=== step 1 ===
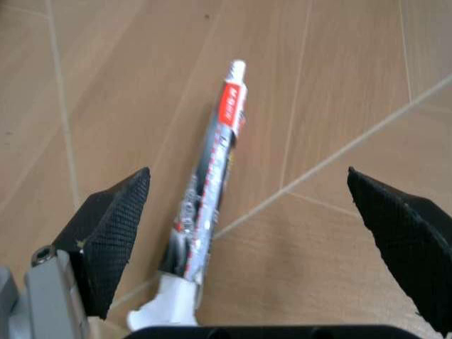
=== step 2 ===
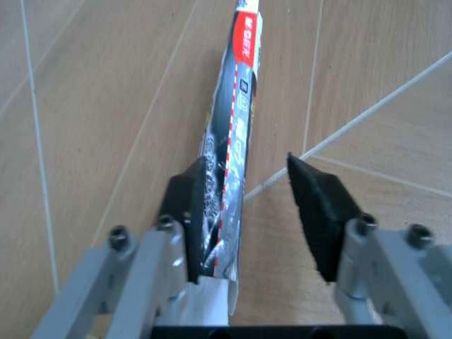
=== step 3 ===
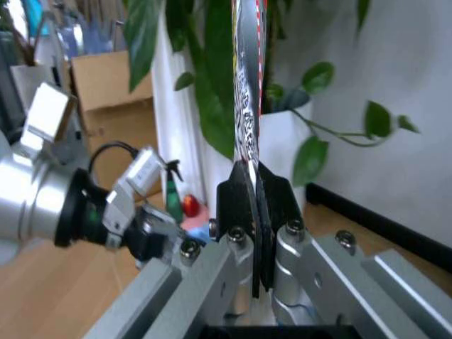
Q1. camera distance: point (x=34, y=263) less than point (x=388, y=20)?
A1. no

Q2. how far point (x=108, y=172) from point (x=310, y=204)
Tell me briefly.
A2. Going straight from point (x=108, y=172) to point (x=310, y=204) covers 93.8 cm.

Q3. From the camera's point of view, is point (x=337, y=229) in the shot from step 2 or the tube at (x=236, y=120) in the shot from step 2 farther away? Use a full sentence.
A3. Checking the tube at (x=236, y=120) in the shot from step 2 against point (x=337, y=229) in the shot from step 2, the farther from the camera turns out to be the tube at (x=236, y=120) in the shot from step 2.

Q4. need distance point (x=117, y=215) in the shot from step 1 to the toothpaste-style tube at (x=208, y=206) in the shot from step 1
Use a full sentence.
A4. Measured point to point, point (x=117, y=215) in the shot from step 1 and the toothpaste-style tube at (x=208, y=206) in the shot from step 1 are 11.9 cm apart.

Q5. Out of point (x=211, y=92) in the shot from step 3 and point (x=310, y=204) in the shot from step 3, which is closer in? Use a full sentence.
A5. Between point (x=211, y=92) in the shot from step 3 and point (x=310, y=204) in the shot from step 3, the one closer to the camera is point (x=211, y=92) in the shot from step 3.

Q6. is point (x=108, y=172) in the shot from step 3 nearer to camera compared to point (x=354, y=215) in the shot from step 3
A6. no

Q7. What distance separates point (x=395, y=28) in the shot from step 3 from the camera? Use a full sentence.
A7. Looking through the camera, point (x=395, y=28) in the shot from step 3 is about 70.1 cm away.

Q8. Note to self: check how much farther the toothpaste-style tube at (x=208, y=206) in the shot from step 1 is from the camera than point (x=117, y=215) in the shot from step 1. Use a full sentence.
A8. The depth of the toothpaste-style tube at (x=208, y=206) in the shot from step 1 minus the depth of point (x=117, y=215) in the shot from step 1 comes out to 11.5 cm.

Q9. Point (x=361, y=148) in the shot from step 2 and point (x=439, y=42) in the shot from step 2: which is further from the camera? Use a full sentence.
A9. Between point (x=361, y=148) in the shot from step 2 and point (x=439, y=42) in the shot from step 2, the more distant from the lens is point (x=439, y=42) in the shot from step 2.

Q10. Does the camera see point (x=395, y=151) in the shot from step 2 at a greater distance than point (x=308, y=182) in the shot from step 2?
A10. yes

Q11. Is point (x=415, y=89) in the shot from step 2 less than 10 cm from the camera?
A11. no

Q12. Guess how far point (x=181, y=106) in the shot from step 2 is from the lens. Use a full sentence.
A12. By my estimate, point (x=181, y=106) in the shot from step 2 is 21.7 cm from the camera.

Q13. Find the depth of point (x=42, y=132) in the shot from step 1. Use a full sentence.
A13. The distance between the lens and point (x=42, y=132) in the shot from step 1 is 28.1 cm.

